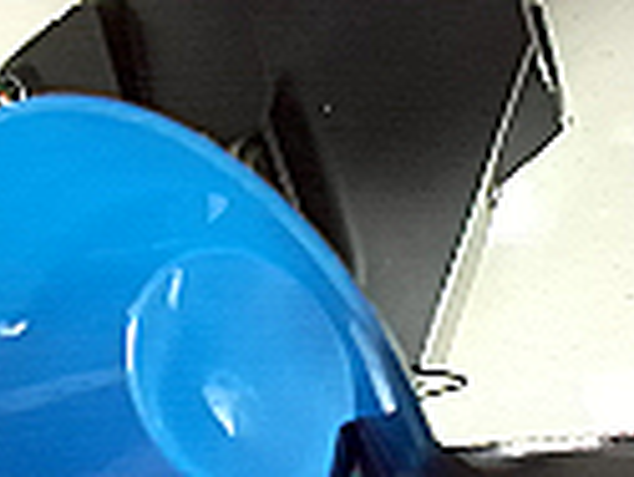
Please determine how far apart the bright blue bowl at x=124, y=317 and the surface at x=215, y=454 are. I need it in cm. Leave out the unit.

6.7

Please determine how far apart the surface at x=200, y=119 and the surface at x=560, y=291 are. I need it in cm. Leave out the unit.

55.7

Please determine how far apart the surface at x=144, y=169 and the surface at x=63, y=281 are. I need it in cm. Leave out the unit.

6.4

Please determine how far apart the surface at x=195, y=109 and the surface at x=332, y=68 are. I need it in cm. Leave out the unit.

19.2

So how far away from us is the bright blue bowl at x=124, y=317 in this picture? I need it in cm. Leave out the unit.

19.0

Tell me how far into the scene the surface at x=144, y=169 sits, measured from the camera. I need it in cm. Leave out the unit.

15.5

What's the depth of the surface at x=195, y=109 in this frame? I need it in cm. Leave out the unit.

53.3

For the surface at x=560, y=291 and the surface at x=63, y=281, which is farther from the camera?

surface at x=560, y=291

